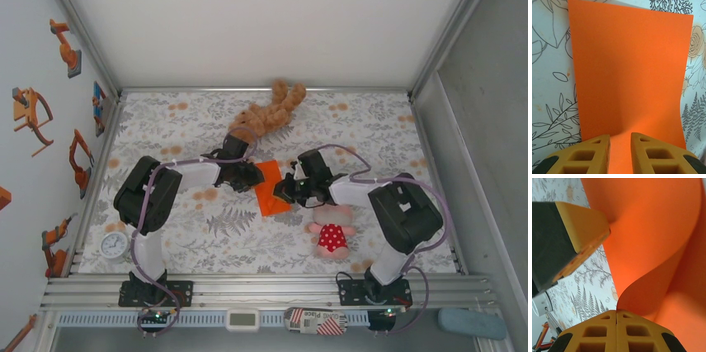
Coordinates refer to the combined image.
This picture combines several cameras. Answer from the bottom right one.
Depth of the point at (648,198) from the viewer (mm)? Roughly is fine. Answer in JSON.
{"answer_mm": 94}
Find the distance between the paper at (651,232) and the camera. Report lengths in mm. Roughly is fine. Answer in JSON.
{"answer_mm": 100}
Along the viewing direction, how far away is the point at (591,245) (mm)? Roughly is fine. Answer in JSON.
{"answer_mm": 102}
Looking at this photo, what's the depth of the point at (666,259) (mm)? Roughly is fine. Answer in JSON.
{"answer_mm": 97}
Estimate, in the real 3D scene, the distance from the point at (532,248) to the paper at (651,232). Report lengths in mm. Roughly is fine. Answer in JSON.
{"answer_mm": 79}
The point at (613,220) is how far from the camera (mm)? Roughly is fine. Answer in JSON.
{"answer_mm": 125}
